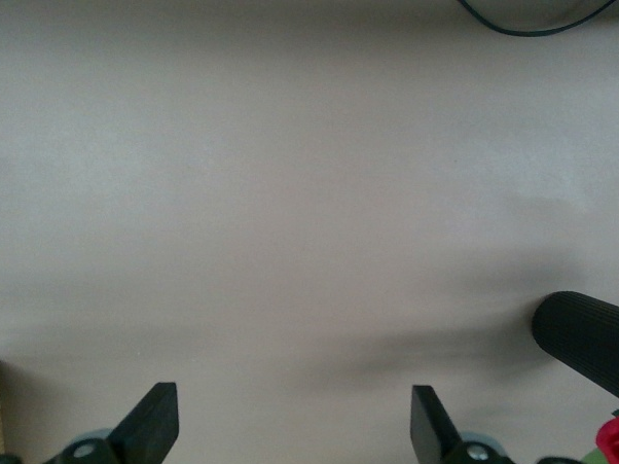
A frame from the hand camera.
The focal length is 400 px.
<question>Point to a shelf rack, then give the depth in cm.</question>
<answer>I can't spot any shelf rack.</answer>
